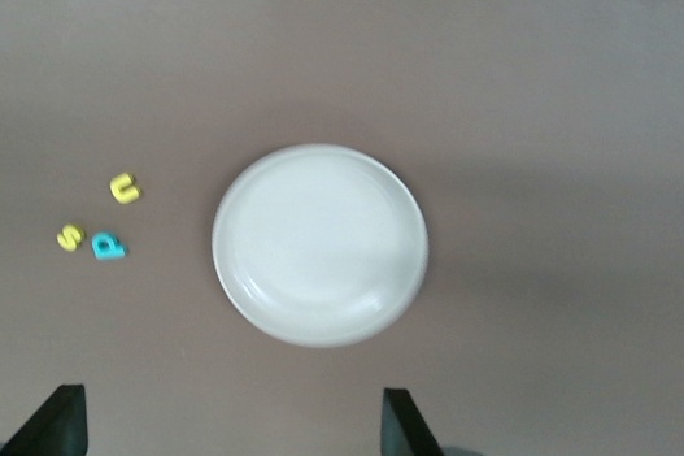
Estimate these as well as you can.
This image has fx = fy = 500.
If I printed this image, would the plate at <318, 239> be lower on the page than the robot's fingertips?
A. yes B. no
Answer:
B. no
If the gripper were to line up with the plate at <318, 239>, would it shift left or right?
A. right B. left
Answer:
A. right
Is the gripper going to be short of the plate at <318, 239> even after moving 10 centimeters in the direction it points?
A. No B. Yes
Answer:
B. Yes
